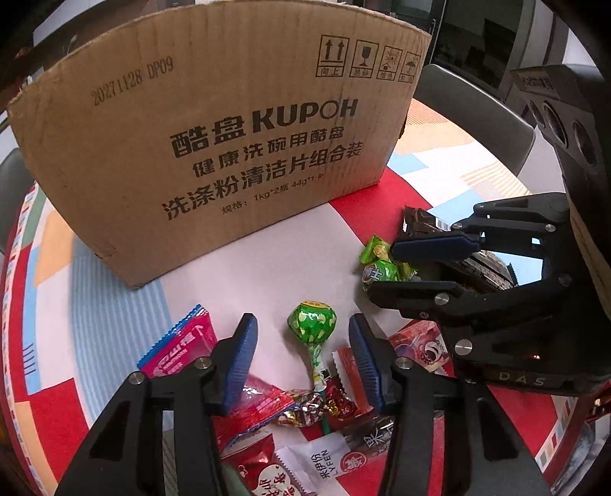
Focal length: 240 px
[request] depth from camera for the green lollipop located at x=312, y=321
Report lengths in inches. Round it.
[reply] It's about 5 inches away.
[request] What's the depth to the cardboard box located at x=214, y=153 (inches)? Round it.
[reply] Approximately 4 inches.
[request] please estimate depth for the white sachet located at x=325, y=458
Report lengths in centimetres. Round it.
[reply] The white sachet located at x=325, y=458 sits about 9 centimetres away.
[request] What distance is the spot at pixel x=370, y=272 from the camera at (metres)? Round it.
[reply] Depth: 0.14 metres.
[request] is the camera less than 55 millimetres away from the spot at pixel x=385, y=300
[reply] no
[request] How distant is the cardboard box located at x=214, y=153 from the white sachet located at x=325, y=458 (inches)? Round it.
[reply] About 6 inches.
